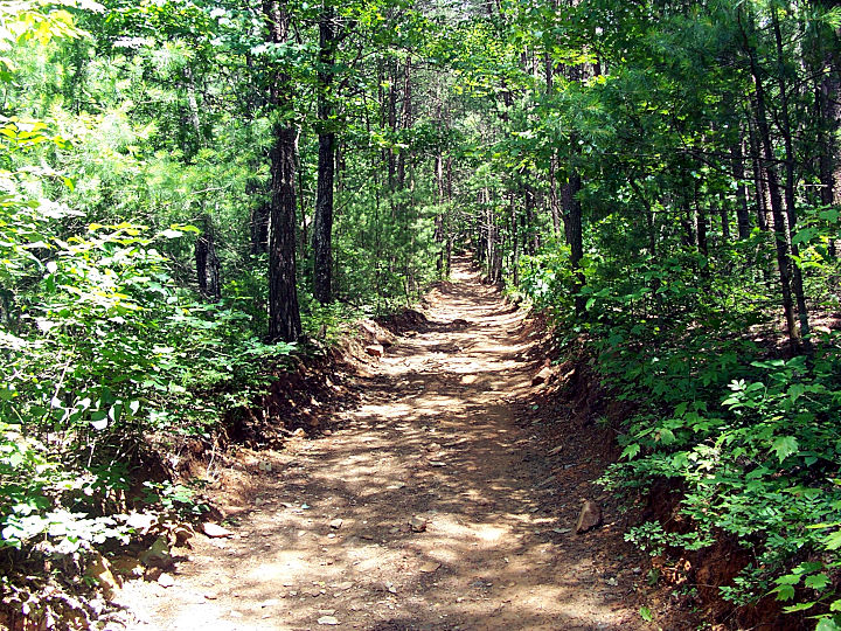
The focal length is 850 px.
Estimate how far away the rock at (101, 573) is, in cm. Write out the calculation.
Edges: (90, 556), (115, 595)
Actual size ≈ 21.1 cm
Apparent size = √((115 − 90)² + (595 − 556)²) = 46 px
Depth = focal length × actual size / apparent size = 850 × 21.1 / 46 = 389.9 cm
